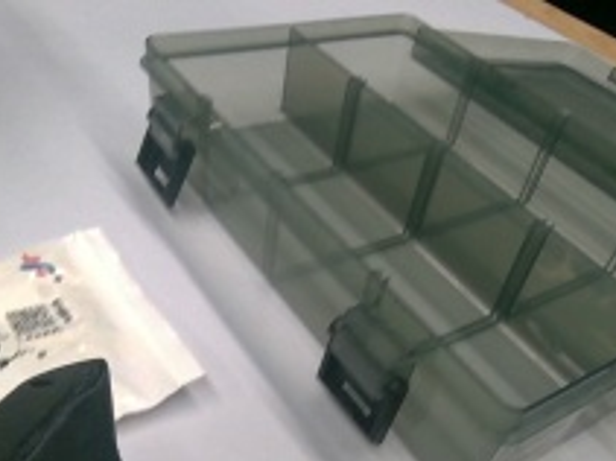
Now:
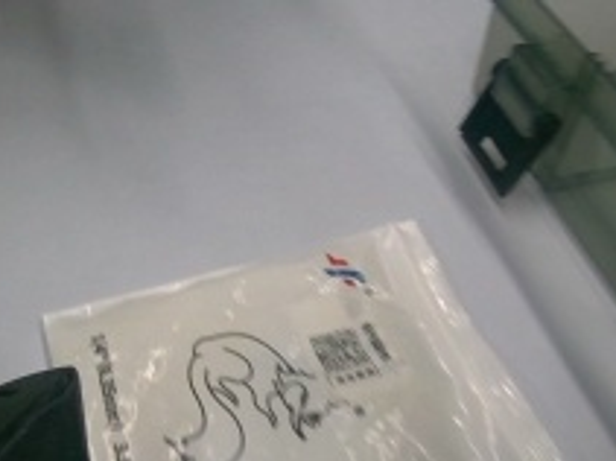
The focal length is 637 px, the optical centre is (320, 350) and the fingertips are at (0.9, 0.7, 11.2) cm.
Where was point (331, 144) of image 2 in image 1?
[30, 178]
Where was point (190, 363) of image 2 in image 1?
out of view
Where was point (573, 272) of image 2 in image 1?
[228, 255]
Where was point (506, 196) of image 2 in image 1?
[174, 208]
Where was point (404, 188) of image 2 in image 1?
[90, 204]
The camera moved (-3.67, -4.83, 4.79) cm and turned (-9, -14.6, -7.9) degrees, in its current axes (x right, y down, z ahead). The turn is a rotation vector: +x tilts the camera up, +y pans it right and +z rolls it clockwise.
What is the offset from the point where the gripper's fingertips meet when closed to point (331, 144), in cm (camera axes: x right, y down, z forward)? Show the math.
In image 1: (30, 178)
Lens distortion: small
Corrected for the turn = (30, 178) rotated by (9, 14.6, 7.9) degrees = (230, 55)
Parallax in x = 230 - 331 = -101 px
Pixels from centre = 230 - 320 = -90 px
Depth = (focal length * move right - pixels from centre * move ahead) / parallax = (637 * (-3.67) - (-90) * 4.79) / (-101) = (-2337.79 - (-431.1)) / (-101) = -1906.69 / (-101) = 18.9 cm
Right of the camera = (x - centre x) * depth / focal length = (331 - 320) * 18.9 / 637 = 0.3 cm
Down from the camera = (y - centre y) * depth / focal length = (144 - 350) * 18.9 / 637 = -6.1 cm
From the fingertips = (right, down, depth) - fingertips = (0.3, -6.1, 18.9) - (0.9, 0.7, 11.2) = (-0.6, -6.8, 7.7) cm
Would closing now pinch that exact spot? no
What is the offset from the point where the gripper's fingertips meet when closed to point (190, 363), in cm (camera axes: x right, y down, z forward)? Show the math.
In image 1: out of view, so can't triangulate
Depth by eye ≈ 14.7 cm
Right of the camera = (x - centre x) * depth / focal length = (190 - 320) * 14.7 / 637 = -3.0 cm
Down from the camera = (y - centre y) * depth / focal length = (363 - 350) * 14.7 / 637 = 0.3 cm
From the fingertips = (right, down, depth) - fingertips = (-3.0, 0.3, 14.7) - (0.9, 0.7, 11.2) = (-3.9, -0.4, 3.5) cm
Would closing now pinch that exact spot? no
